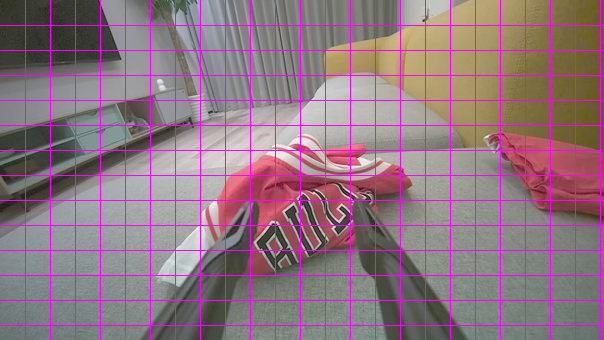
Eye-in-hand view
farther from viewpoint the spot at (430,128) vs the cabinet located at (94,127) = cabinet located at (94,127)
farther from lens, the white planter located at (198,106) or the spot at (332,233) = white planter located at (198,106)
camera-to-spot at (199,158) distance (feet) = 6
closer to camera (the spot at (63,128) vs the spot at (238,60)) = spot at (63,128)
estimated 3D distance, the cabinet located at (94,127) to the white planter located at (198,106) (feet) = 5
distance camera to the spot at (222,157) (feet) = 6
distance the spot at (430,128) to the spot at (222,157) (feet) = 5
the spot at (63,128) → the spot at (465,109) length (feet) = 8
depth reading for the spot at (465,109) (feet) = 2
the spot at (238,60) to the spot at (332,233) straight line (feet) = 13
